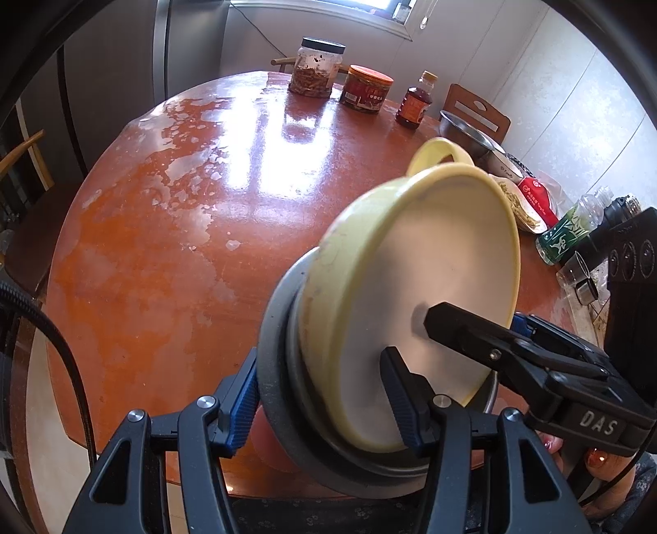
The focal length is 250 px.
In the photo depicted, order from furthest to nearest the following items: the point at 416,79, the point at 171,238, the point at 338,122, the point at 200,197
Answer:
the point at 416,79 > the point at 338,122 > the point at 200,197 > the point at 171,238

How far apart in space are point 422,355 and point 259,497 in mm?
143

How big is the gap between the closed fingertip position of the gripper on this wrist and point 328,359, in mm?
60

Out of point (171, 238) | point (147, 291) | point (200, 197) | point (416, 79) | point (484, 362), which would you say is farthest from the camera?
point (416, 79)

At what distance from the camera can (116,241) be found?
0.574 feet

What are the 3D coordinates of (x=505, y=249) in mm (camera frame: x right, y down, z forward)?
(86, -18, 99)

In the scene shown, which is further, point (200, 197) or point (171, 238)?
point (200, 197)

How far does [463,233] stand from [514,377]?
0.069 m

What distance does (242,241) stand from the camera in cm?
21.3

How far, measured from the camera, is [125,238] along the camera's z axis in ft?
0.588

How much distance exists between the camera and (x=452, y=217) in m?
0.100

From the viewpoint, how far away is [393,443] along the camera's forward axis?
95 millimetres

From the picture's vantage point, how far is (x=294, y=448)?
0.082 metres

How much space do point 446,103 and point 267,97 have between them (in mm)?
1005

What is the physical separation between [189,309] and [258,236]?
9.0cm

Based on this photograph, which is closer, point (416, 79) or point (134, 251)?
point (134, 251)

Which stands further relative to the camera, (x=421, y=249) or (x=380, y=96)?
(x=380, y=96)

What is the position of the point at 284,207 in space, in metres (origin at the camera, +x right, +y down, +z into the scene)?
(-0.043, -0.081, 0.246)

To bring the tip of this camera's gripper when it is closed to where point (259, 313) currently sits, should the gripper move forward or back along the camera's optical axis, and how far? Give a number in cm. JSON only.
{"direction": "forward", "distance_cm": 5.6}

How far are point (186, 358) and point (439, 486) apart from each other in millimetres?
170

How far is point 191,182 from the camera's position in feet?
0.757

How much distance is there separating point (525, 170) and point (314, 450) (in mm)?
916

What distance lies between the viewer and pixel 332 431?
87 millimetres

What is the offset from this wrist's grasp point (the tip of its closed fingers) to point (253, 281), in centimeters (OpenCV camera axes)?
(-5.8, -3.9, 6.8)

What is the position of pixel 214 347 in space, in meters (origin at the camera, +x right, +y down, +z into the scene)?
(-0.080, 0.044, 0.165)

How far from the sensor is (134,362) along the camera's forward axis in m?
0.139

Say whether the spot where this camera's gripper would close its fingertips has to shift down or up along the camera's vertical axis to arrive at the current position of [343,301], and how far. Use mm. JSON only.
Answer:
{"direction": "up", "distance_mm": 31}
